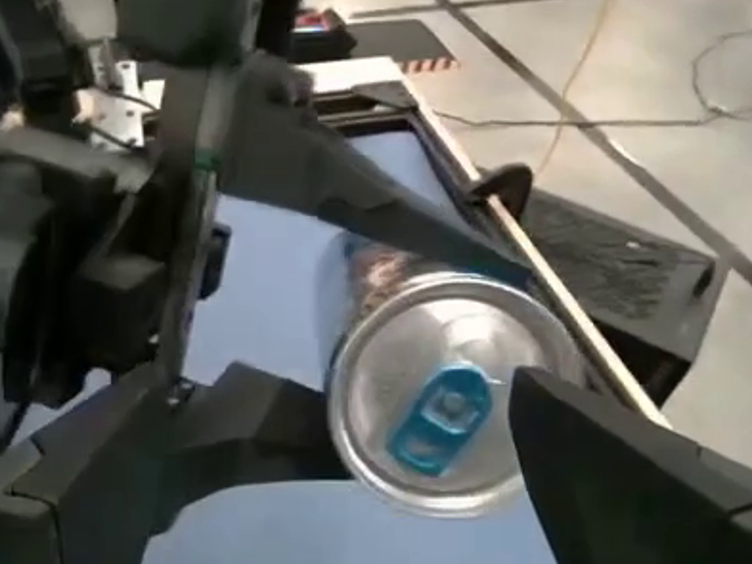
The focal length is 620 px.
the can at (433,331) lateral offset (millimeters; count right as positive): +22
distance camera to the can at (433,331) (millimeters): 145
